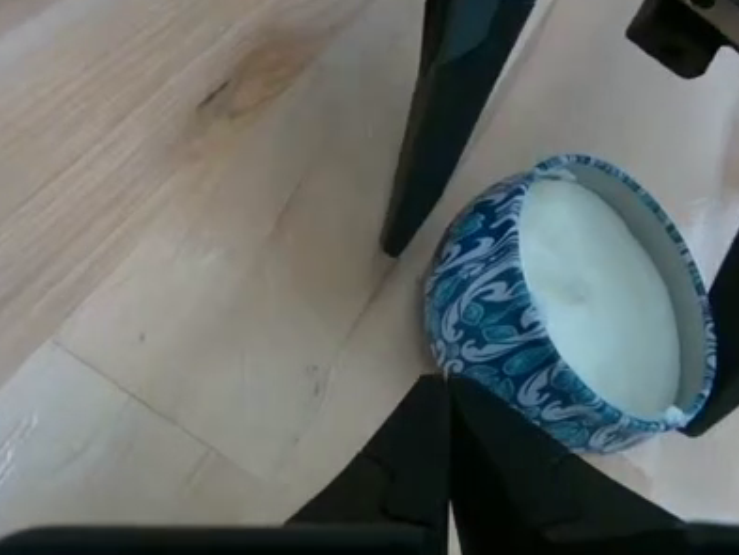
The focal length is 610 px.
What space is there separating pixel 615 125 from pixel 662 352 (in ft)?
0.380

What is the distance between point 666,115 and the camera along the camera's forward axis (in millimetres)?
234

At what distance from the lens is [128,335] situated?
10.0cm

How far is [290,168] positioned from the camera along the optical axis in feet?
0.456

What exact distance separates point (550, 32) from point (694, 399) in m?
0.152

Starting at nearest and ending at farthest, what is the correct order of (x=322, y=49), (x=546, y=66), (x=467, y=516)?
(x=467, y=516) < (x=322, y=49) < (x=546, y=66)

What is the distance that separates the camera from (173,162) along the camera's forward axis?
126 mm

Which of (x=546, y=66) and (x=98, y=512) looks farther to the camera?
(x=546, y=66)

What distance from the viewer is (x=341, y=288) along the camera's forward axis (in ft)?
0.432

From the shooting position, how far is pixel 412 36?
17.8 centimetres

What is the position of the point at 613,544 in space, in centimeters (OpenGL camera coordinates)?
(1.7, -1.9, -4.2)

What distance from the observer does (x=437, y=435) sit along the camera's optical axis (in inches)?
3.10

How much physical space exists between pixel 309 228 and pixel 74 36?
61mm

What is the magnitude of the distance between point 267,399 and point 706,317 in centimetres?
9.2

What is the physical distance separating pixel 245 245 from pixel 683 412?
92mm

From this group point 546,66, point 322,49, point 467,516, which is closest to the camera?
point 467,516

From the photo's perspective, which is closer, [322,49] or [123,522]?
[123,522]

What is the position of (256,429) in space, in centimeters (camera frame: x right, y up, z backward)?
(-1.9, -2.6, -10.3)

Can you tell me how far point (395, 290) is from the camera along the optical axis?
0.456ft

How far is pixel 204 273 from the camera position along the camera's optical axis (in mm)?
116

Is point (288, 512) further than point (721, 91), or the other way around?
point (721, 91)

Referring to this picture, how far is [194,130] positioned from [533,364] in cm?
8.5

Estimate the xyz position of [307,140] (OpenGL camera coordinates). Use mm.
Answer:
(-14, 32, -145)
